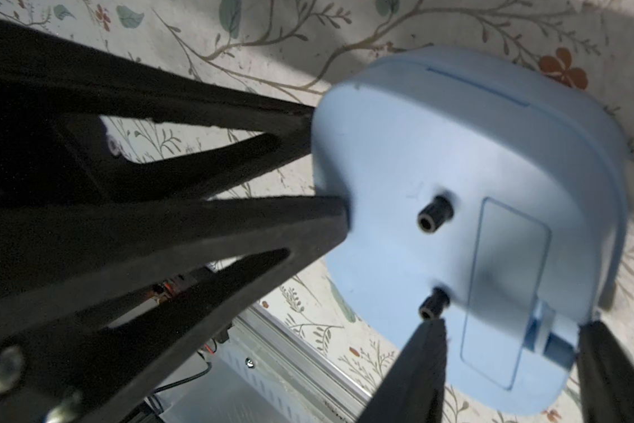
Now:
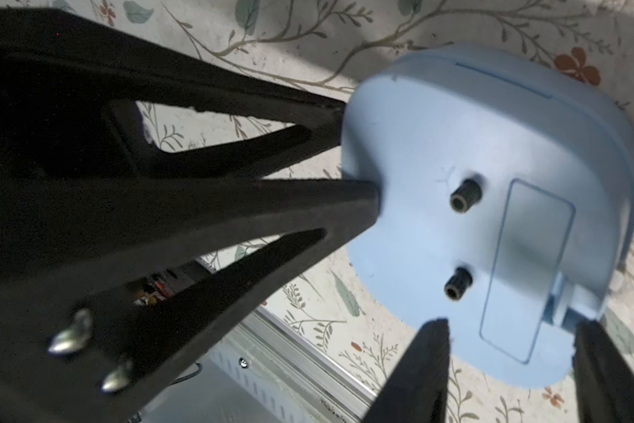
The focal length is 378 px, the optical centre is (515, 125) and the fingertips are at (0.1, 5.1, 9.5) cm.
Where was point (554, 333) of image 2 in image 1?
[536, 361]
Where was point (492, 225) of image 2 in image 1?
[466, 246]
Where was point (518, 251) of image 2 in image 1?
[493, 274]
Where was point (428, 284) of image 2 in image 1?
[404, 304]
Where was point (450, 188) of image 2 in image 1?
[420, 205]
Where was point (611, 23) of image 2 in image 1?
[598, 21]
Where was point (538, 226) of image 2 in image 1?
[514, 249]
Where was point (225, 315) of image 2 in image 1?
[183, 340]
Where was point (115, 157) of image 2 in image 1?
[73, 174]
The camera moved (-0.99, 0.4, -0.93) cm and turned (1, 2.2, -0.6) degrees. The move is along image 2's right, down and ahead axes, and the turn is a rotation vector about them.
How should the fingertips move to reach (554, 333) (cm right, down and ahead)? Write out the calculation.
In image 1: (536, 361)
Lens distortion: small
Without the rotation = (536, 361) rotated by (-1, -2.2, 0.6) degrees = (519, 370)
Parallax in y = 370 - 333 = 37 px
Pixels from centre = 370 - 125 = 245 px
Depth = (focal length · move down - pixels from centre · move ahead) / parallax = (378 · 0.4 - 245 · (-0.93)) / 37 = (151.2 - (-227.85)) / 37 = 379.05 / 37 = 10.2 cm
Right of the camera ≈ 1.1 cm
Down from the camera ≈ 5.2 cm
From the fingertips = (right, down, depth) - fingertips = (1.1, 5.2, 10.2) - (0.1, 5.1, 9.5) = (1.0, 0.1, 0.7) cm
Is that point where the fingertips would close? maybe
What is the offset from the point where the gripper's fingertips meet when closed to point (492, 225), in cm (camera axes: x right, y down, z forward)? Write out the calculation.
In image 1: (466, 246)
Lens distortion: small
Without the rotation = (466, 246) rotated by (-1, -2.2, 0.6) degrees = (450, 253)
Parallax in x = 450 - 492 = -42 px
Pixels from centre = 450 - 515 = -65 px
Depth = (focal length · move right - pixels from centre · move ahead) / parallax = (378 · (-0.99) - (-65) · (-0.93)) / (-42) = (-374.22 - 60.45) / (-42) = -434.67 / (-42) = 10.3 cm
Right of the camera ≈ -0.6 cm
Down from the camera ≈ 2.5 cm
From the fingertips = (right, down, depth) - fingertips = (-0.6, 2.5, 10.3) - (0.1, 5.1, 9.5) = (-0.7, -2.6, 0.8) cm
Is that point where the fingertips would close? no
